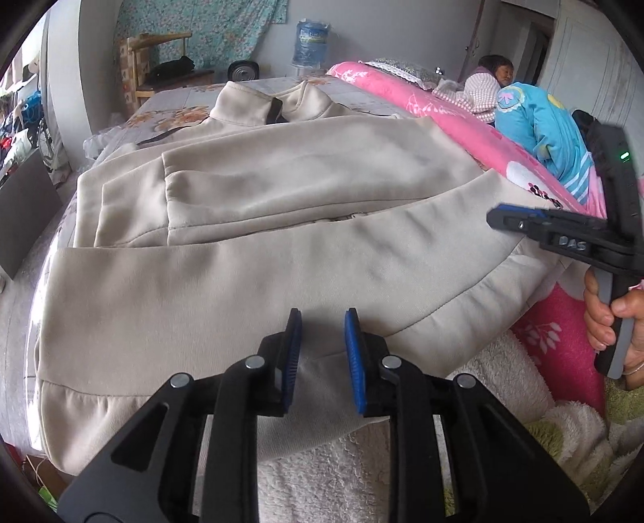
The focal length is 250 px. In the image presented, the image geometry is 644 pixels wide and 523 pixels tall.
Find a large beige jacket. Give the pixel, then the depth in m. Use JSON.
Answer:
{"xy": [258, 258], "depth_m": 0.143}

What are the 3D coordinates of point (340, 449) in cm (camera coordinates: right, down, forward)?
(1.0, 11.0, 10.9)

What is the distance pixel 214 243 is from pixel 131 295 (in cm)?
6.2

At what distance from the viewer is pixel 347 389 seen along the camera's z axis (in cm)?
10.2

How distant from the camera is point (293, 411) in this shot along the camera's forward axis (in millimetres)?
94

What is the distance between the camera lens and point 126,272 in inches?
4.51

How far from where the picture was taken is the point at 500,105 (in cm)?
46.3

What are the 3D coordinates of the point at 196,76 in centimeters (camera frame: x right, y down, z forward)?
(-69.8, -98.6, 94.7)

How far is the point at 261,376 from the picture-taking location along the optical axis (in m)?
0.072

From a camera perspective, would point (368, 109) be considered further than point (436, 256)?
Yes

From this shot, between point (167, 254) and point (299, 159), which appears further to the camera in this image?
point (299, 159)

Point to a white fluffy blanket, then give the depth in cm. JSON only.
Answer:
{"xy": [365, 462], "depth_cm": 10.7}

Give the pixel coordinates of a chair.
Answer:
(157, 41)

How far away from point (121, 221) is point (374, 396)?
0.191 m

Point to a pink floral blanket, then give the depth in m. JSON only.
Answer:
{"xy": [443, 117], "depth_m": 0.417}

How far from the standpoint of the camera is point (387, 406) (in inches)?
2.42

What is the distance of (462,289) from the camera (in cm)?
14.5

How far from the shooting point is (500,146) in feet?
1.174

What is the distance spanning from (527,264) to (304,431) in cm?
20.8

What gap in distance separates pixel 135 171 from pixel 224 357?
0.191 metres

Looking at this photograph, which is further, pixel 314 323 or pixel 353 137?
pixel 353 137
